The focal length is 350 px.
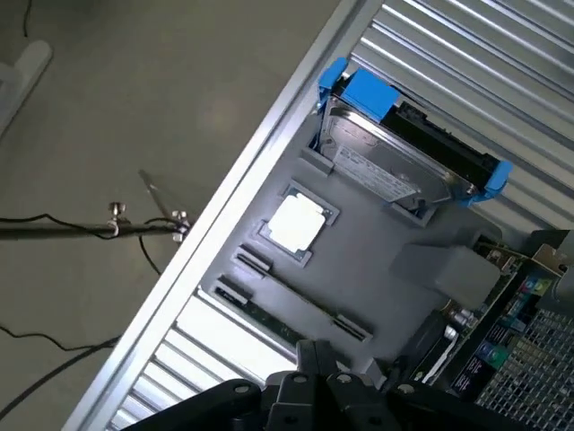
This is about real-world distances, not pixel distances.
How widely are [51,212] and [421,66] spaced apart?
1.334 metres

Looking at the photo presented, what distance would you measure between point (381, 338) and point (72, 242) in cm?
121.7

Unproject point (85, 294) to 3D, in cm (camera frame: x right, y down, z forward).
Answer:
(-68.8, 25.5, 120.0)

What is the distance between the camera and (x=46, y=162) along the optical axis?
1.266 metres

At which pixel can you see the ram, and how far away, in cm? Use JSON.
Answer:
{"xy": [259, 314], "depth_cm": 32.5}

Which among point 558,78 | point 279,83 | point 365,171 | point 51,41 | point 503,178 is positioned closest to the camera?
point 503,178

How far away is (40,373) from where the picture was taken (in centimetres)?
119.9

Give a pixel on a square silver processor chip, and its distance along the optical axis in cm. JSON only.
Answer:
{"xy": [295, 224], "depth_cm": 32.7}

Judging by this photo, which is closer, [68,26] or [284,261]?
[284,261]

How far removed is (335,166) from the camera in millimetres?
313

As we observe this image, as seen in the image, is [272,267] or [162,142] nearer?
[272,267]

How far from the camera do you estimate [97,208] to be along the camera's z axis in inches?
48.68

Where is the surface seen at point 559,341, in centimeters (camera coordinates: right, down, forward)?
(19.2, 8.6, 24.5)

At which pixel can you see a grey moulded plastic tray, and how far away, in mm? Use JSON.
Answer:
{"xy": [377, 269], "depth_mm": 333}

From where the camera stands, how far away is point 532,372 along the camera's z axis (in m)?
0.249

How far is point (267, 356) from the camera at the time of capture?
1.129 ft

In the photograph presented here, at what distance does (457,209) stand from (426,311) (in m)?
0.100

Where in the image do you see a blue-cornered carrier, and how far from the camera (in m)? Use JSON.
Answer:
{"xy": [395, 167], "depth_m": 0.222}

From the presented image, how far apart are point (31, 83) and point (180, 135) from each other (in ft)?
1.980

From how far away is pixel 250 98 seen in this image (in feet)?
4.011

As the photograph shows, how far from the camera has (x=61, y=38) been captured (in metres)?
1.293
